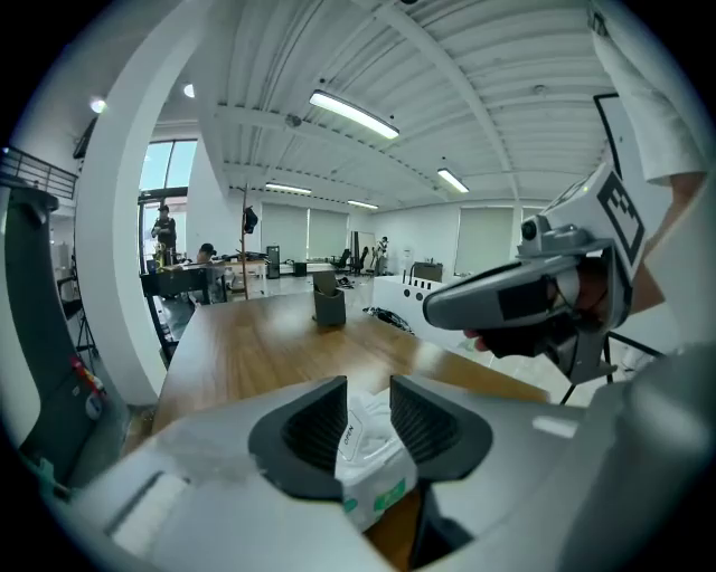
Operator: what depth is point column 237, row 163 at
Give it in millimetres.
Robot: 2648 millimetres
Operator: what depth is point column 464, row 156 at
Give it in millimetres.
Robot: 2235 millimetres
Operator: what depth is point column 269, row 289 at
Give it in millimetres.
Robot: 3577 millimetres
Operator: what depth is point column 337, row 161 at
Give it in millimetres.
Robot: 2956 millimetres
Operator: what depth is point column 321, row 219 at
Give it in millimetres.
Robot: 4779 millimetres
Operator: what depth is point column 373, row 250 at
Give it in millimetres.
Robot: 5285 millimetres
